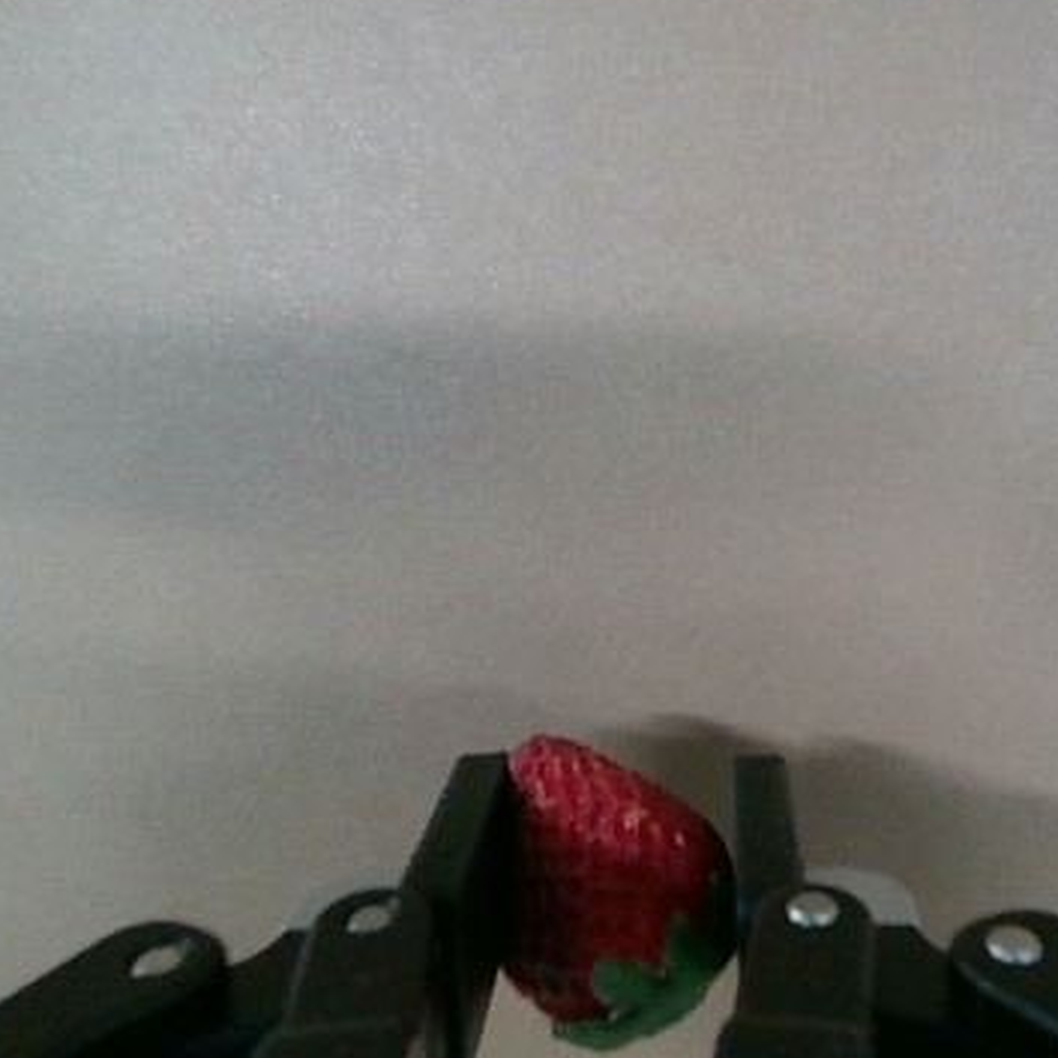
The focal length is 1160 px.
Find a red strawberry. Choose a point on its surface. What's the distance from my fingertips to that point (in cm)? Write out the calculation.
Where the fingertips would meet: pixel (620, 813), depth ≈ 16.4 cm
Red strawberry: pixel (624, 924), depth ≈ 13.4 cm
Forward = object depth - fingertip depth = 13.4 - 16.4 = -3.0 cm
Right of the fingertips ≈ 0.2 cm
Down from the fingertips ≈ 0.2 cm
Straight-line distance = √(forward² + right² + down²) = √((-3.0)² + 0.2² + 0.2²) = 3.0 cm
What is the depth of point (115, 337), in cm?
18.8
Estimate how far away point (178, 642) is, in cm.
18.8
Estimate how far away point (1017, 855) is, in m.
0.162
